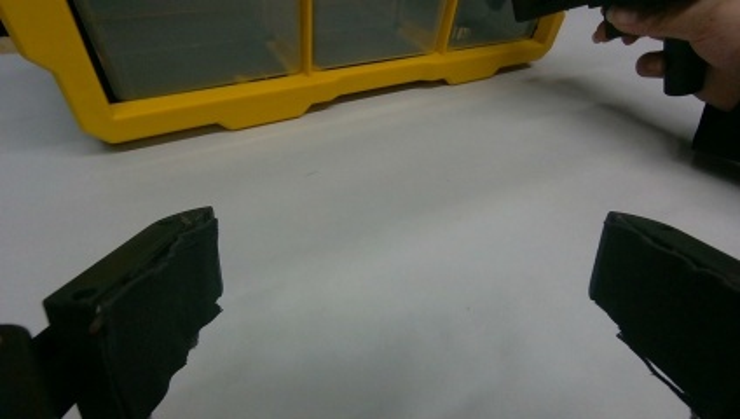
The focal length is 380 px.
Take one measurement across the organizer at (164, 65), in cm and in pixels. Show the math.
True size ≈ 32.3 cm
Edges: (49, 71), (496, 71)
Apparent size = 496 - 49 = 447 px
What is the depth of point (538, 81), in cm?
35.8
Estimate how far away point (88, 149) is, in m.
0.220
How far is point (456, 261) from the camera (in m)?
0.190
